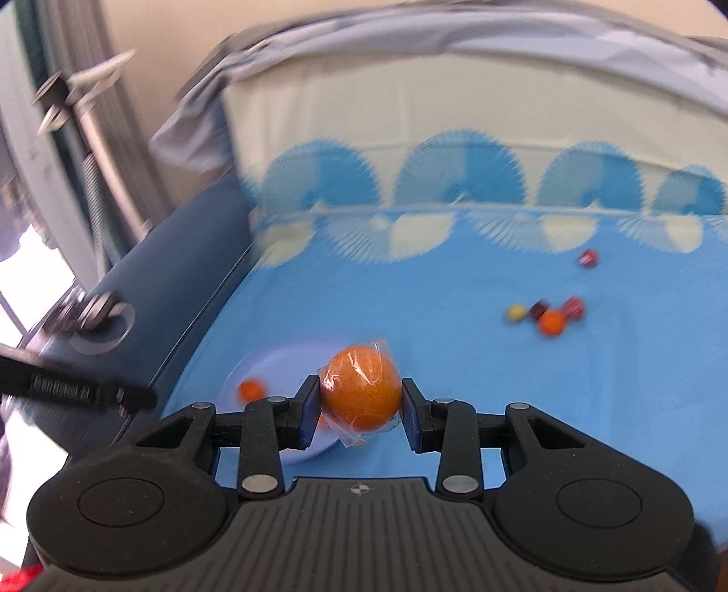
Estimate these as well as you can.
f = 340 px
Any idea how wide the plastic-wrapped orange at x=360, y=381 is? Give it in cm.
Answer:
3.2 cm
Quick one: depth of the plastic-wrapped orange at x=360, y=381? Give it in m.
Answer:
0.125 m
